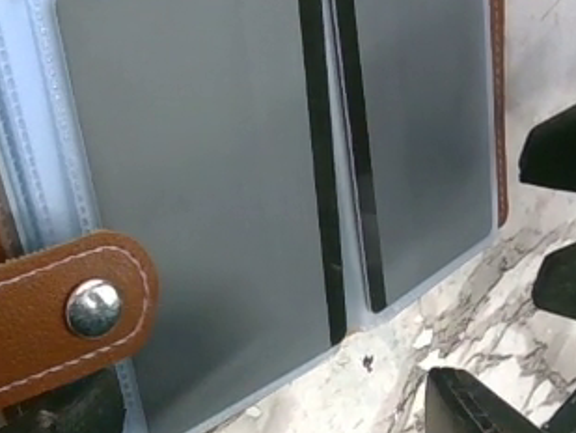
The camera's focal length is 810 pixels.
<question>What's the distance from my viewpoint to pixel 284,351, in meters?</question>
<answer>Approx. 0.173 meters</answer>
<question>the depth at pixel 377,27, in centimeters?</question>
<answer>Approx. 17.4 centimeters</answer>
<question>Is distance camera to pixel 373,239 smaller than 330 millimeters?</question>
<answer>Yes</answer>
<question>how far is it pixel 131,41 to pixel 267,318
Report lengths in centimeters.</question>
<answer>Approx. 6.3 centimeters</answer>
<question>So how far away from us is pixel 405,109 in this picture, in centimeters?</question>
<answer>Approx. 18.6 centimeters</answer>
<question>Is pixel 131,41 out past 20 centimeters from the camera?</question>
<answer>No</answer>
